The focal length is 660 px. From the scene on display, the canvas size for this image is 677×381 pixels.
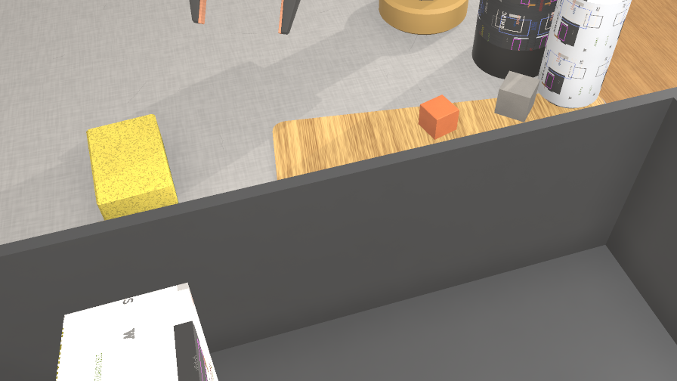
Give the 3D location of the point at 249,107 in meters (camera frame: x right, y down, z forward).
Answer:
(-0.096, -0.090, 0.713)

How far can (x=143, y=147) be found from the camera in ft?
2.049

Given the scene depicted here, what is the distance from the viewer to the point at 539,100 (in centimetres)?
70.6

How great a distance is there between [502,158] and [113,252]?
25.7 cm

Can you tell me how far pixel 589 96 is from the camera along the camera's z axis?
67.9cm

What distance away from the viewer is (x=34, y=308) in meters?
0.415

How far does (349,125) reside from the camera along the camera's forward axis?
27.06 inches

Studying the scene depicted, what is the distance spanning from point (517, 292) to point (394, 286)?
0.107 meters

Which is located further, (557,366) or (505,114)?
(505,114)

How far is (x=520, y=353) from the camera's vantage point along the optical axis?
0.508 m

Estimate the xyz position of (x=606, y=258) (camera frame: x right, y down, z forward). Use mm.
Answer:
(229, 59, 564)

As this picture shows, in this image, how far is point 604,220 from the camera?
54.3cm

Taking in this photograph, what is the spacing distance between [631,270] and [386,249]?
0.218 meters

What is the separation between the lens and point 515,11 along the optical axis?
670 millimetres

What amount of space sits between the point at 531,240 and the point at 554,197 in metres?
0.051

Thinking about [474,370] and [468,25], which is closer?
[474,370]

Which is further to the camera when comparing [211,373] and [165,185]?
[165,185]
